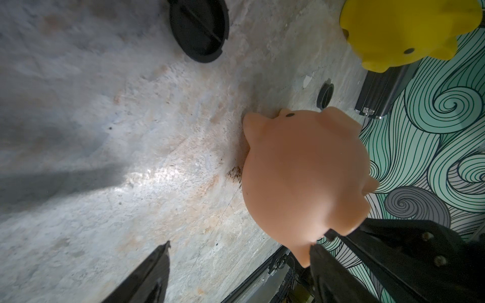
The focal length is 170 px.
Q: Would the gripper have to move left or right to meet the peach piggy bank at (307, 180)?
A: Right.
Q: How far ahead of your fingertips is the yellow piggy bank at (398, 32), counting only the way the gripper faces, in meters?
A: 0.139 m.
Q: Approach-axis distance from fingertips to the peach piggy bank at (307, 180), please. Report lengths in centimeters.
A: 3.5 cm.
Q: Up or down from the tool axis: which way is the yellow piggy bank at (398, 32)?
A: Up.
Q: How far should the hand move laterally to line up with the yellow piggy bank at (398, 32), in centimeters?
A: Right 15.8 cm.
